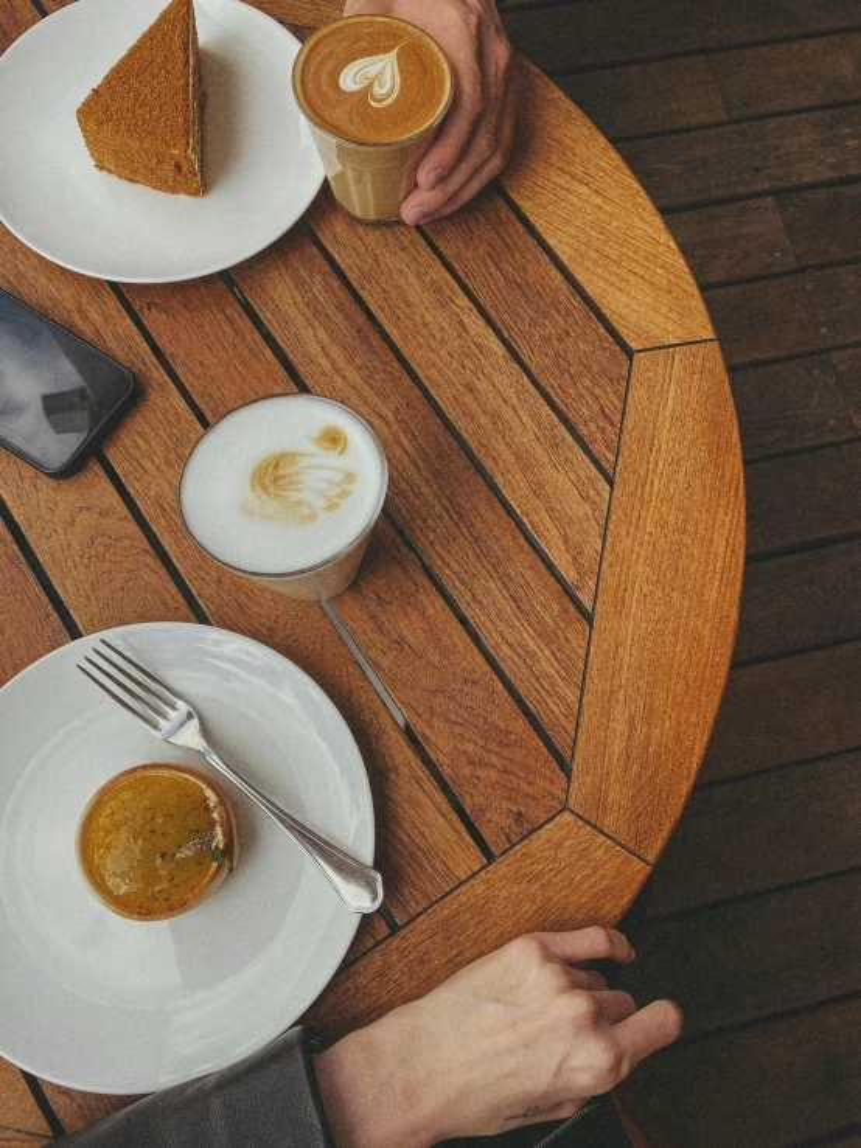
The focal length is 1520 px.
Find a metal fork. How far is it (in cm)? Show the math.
Location: (190, 735)
Endpoints: (94, 651), (379, 903)
Size in the image = √((379 - 94)² + (903 - 651)²) = 380 px
Real size ≈ 17.4 cm
Depth = focal length · real size / size in the image = 1520 · 17.4 / 380 = 69.6 cm
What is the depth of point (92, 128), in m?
0.767
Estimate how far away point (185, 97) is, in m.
0.769
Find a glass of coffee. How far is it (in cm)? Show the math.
Location: (372, 107)
Endpoints: (370, 16), (375, 221)
Size in the image = √((375 - 370)² + (221 - 16)²) = 205 px
Real size ≈ 10.0 cm
Depth = focal length · real size / size in the image = 1520 · 10.0 / 205 = 74.1 cm
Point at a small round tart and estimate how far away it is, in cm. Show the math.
Location: (156, 841)
Endpoints: (89, 887), (223, 794)
Size in the image = √((223 - 89)² + (887 - 794)²) = 163 px
Real size ≈ 7.2 cm
Depth = focal length · real size / size in the image = 1520 · 7.2 / 163 = 67.1 cm
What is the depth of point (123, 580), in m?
0.734
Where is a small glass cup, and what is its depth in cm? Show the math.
Location: (345, 547)
Endpoints: (289, 395), (316, 600)
Size in the image = √((316 - 289)² + (600 - 395)²) = 207 px
Real size ≈ 9.4 cm
Depth = focal length · real size / size in the image = 1520 · 9.4 / 207 = 69.0 cm
